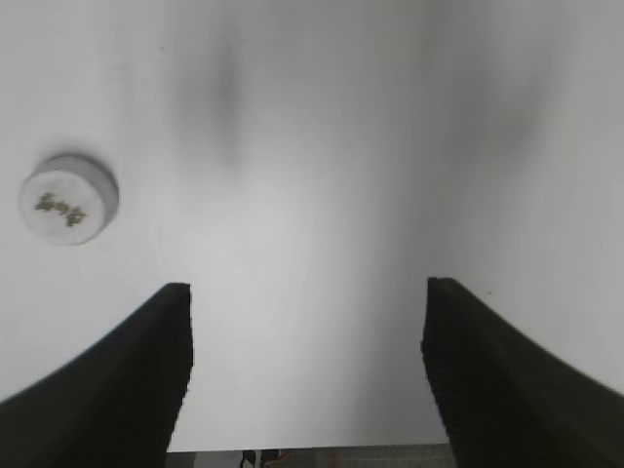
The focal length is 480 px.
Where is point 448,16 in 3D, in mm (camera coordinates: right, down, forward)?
(41, -61, 147)

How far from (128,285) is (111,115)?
2.58 inches

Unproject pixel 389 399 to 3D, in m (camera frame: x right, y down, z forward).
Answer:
(0.033, 0.081, 0.213)

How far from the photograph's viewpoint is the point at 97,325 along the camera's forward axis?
192 millimetres

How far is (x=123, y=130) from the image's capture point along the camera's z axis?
0.16 metres

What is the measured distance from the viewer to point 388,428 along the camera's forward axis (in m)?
0.22

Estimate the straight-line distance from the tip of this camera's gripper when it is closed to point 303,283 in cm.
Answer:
6.5

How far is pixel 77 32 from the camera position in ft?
0.48

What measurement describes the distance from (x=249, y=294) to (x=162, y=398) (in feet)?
0.29

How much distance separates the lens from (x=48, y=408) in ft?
0.22

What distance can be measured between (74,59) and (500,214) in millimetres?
153

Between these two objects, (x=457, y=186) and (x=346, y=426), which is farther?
(x=346, y=426)

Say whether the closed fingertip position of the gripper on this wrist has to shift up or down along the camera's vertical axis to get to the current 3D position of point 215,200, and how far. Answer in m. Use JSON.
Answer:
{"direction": "up", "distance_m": 0.031}

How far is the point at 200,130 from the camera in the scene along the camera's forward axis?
16.0 centimetres

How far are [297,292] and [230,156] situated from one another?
0.198 feet

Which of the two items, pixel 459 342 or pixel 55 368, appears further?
pixel 55 368

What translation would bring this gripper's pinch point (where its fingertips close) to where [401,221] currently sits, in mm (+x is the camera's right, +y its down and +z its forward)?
(33, -23, 55)

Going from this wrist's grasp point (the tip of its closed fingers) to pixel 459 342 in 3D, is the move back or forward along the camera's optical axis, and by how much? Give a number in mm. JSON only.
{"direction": "back", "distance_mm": 24}

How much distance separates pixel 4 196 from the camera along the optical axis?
0.553ft

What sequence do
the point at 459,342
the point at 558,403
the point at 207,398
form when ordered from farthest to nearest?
the point at 207,398
the point at 459,342
the point at 558,403

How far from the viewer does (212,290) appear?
18.7cm

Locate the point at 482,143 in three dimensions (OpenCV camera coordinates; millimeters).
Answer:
(57, -25, 164)

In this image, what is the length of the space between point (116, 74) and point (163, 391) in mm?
102

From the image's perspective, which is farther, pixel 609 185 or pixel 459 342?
pixel 609 185

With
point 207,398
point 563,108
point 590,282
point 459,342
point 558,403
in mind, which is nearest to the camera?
point 558,403

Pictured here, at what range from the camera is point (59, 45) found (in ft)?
0.49

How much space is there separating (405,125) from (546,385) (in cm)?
10.3
